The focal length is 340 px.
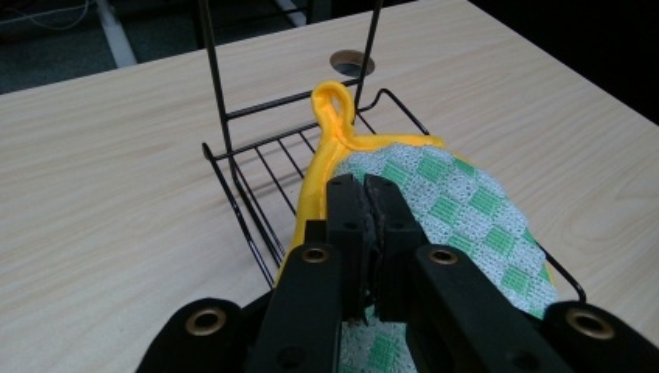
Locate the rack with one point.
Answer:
(246, 207)

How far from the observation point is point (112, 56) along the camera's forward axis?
126.4 cm

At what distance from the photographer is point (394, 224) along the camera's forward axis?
84 mm

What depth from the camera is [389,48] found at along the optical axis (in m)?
0.386

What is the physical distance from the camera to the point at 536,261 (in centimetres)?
12.4

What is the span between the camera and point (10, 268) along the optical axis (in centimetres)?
20.6

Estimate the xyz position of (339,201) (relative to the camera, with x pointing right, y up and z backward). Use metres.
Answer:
(0.003, -0.004, -0.095)

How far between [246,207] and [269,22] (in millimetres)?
1470

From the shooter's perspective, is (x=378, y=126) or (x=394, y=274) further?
(x=378, y=126)

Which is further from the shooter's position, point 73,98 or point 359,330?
point 73,98

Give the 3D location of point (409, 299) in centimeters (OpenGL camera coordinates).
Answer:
(1.9, -2.7, -8.0)

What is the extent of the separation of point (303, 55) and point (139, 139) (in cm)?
18.7

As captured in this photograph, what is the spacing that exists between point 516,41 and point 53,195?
515mm

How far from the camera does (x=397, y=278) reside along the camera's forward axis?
0.082m

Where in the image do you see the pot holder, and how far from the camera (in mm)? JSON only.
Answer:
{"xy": [459, 202], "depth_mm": 134}

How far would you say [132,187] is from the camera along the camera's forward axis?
24.8cm

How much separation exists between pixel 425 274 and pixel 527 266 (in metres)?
0.076

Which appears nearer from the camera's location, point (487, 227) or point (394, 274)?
point (394, 274)

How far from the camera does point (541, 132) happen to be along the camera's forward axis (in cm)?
33.2
